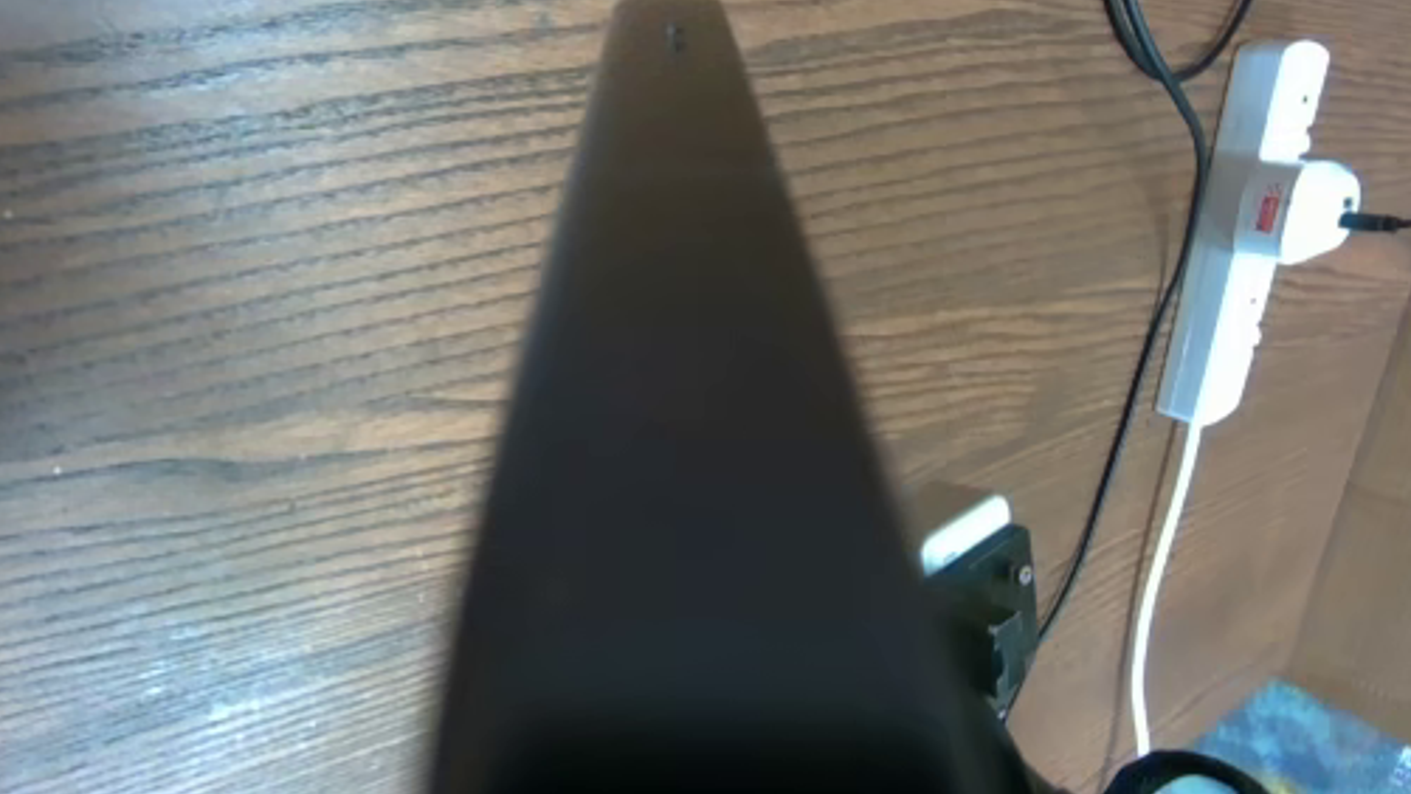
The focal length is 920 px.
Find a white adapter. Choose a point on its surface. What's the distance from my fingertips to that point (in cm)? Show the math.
Where the fingertips would meet: at (669, 731), depth ≈ 9.5 cm
White adapter: at (1280, 198), depth ≈ 44.8 cm
Forward = object depth - fingertip depth = 44.8 - 9.5 = 35.3 cm
Right of the fingertips ≈ 29.8 cm
Down from the fingertips ≈ -13.7 cm
Straight-line distance = sqrt(forward^2 + right^2 + down^2) = sqrt(35.3^2 + 29.8^2 + (-13.7)^2) = 48.2 cm
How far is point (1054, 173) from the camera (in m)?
0.405
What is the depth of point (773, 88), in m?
0.299
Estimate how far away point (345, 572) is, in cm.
26.2
